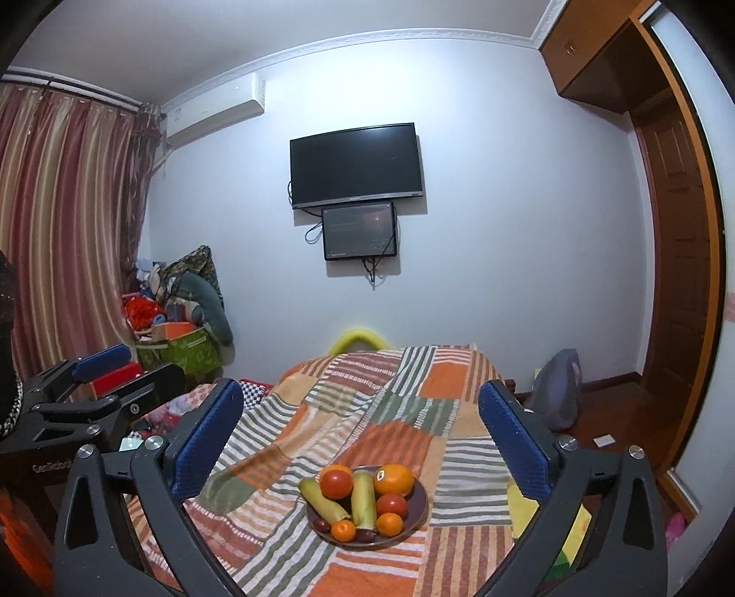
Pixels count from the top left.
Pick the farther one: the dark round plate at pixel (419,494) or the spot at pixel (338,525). the dark round plate at pixel (419,494)
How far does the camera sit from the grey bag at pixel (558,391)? approx. 3.9 ft
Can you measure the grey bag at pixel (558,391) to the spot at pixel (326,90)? approx. 7.2 ft
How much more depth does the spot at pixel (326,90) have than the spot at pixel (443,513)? approx. 3.4 ft
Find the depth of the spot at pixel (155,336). approx. 4.5 ft
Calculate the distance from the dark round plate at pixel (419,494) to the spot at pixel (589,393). approx. 6.0 ft
